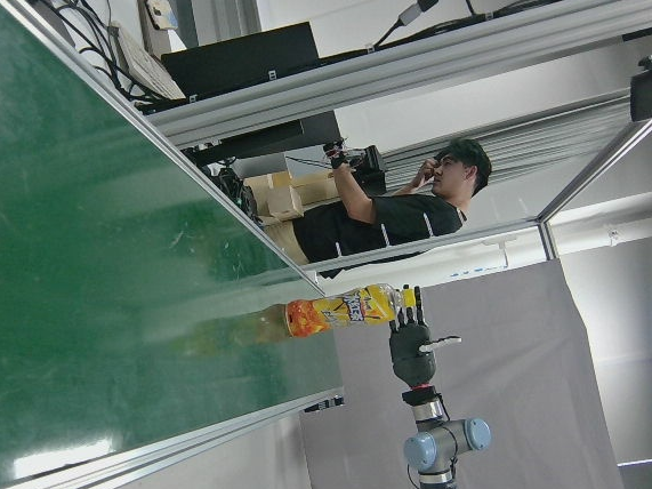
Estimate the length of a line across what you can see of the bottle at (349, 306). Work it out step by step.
Real size ≈ 6.2 cm
Edge pixels: (347, 292), (352, 325)
Size in pixels = √((352 − 347)² + (325 − 292)²) = 33 px
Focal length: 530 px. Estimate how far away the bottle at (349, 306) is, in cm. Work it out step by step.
Depth = focal length × real size / size in pixels = 530 × 6.2 / 33 = 99.6 cm
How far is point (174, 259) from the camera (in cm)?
45.2
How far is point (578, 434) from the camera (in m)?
1.560
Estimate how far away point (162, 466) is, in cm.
35.7
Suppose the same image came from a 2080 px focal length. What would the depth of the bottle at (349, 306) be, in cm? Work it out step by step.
Depth = focal length × real size / size in pixels = 2080 × 6.2 / 33 = 390.8 cm
